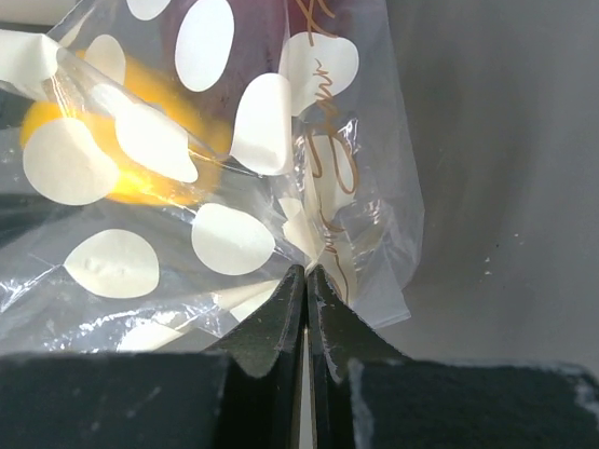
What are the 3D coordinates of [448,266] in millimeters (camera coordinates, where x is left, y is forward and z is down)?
(-63, 177, 18)

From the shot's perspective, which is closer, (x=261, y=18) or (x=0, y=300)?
(x=261, y=18)

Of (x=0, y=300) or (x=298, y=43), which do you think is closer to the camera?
(x=298, y=43)

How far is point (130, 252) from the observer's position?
6.89 inches

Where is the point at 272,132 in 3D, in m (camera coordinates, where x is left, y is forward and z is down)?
(0.009, 0.147, -0.032)

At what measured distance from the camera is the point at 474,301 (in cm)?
17.2

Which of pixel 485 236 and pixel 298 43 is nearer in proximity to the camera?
pixel 298 43

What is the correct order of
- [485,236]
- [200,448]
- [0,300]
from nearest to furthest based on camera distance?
[200,448] → [485,236] → [0,300]

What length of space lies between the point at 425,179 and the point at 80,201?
14.9 cm

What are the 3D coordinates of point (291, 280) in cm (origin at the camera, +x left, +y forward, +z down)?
(0.2, 12.6, 1.6)

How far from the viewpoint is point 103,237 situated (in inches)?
7.06

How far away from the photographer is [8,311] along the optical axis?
0.624 feet

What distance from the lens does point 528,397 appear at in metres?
0.031

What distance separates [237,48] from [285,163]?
0.046m

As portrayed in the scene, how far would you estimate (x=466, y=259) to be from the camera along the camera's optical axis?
0.173 m

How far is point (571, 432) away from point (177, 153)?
16.0 cm

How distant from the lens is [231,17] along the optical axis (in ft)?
0.496

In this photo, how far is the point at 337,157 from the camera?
0.155 metres

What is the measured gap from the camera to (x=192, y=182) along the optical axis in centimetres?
16.8

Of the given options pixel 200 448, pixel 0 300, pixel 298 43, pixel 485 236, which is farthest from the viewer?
pixel 0 300

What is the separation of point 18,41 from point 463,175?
20.2 centimetres

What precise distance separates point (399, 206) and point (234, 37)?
0.302 ft
